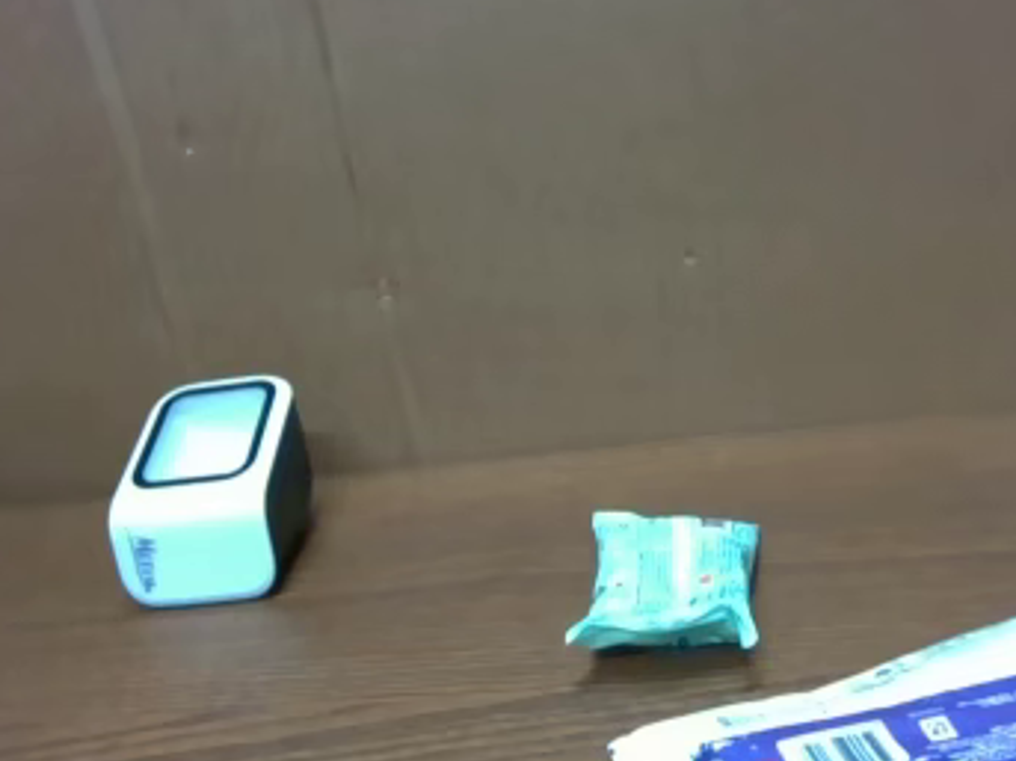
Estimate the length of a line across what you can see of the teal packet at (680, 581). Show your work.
Actual span: about 6.8 cm
Edges: (596, 581), (750, 581)
Span in the image = 750 - 596 = 154 px
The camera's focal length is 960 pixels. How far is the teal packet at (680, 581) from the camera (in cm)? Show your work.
Distance from the camera = focal length * actual span / span in the image = 960 * 6.8 / 154 = 42.4 cm
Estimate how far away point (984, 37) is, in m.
0.510
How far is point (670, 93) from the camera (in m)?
0.541
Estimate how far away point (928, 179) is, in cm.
54.5
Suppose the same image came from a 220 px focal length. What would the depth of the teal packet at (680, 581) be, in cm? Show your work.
Distance from the camera = focal length * actual span / span in the image = 220 * 6.8 / 154 = 9.7 cm
